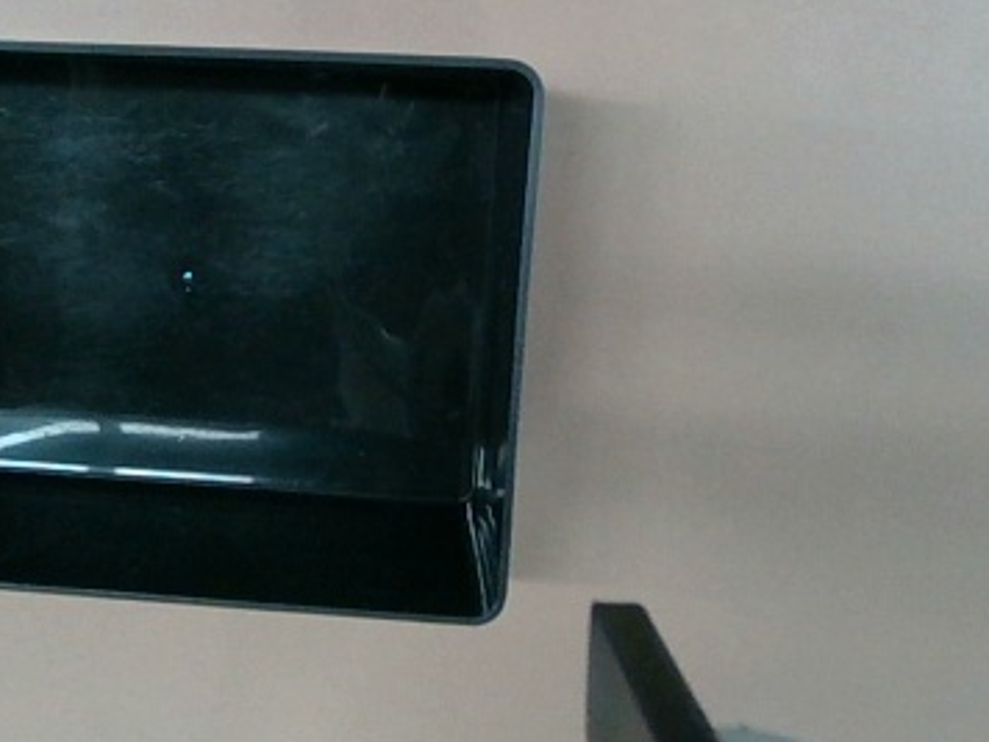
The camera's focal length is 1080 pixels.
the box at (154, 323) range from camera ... 54.6 cm
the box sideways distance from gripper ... 8.7 cm left
